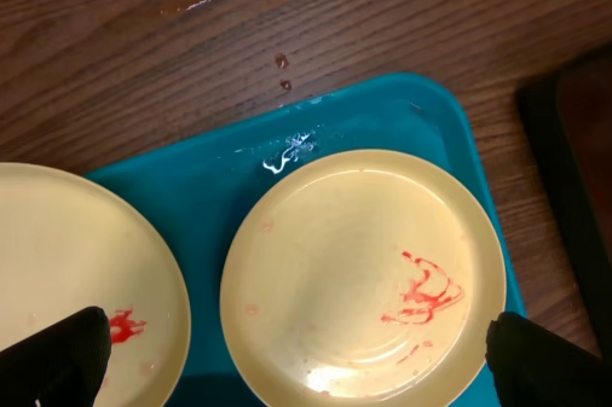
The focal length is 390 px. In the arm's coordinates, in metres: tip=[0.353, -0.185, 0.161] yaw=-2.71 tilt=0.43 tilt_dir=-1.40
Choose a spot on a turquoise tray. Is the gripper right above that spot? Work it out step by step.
Turquoise tray: at (195, 184)
Going straight down, the gripper lands at: (269, 232)
Error right in the picture: about -0.048 m
Error up in the picture: about 0.031 m
Picture right, in the arm's axes = (cos(yaw), sin(yaw)) = (cos(-2.71), sin(-2.71)) = (-0.908, -0.418)
Picture up, in the arm's axes = (-sin(yaw), cos(yaw)) = (0.418, -0.908)
Move = error right * picture right + error up * picture up = -0.048 * (-0.908, -0.418) + 0.031 * (0.418, -0.908) = (0.057, -0.008) m
Target = tip + move = (0.353, -0.185) + (0.057, -0.008) = (0.410, -0.193) m
Length of the move = sqrt(0.057^2 + (-0.008)^2) = 0.058 m
Lined up (within 0.02 m)? 0.058 >= 0.02, so no
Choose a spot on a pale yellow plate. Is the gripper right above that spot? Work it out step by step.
Pale yellow plate: at (364, 284)
Going straight down, the gripper lands at: (269, 232)
Error right in the picture: about 0.065 m
Error up in the picture: about -0.035 m
Picture right, in the arm's axes = (cos(yaw), sin(yaw)) = (cos(-2.71), sin(-2.71)) = (-0.908, -0.418)
Picture up, in the arm's axes = (-sin(yaw), cos(yaw)) = (0.418, -0.908)
Move = error right * picture right + error up * picture up = 0.065 * (-0.908, -0.418) + (-0.035) * (0.418, -0.908) = (-0.074, 0.005) m
Target = tip + move = (0.353, -0.185) + (-0.074, 0.005) = (0.279, -0.180) m
Length of the move = sqrt((-0.074)^2 + 0.005^2) = 0.074 m
Lined up (within 0.02 m)? 0.074 >= 0.02, so no
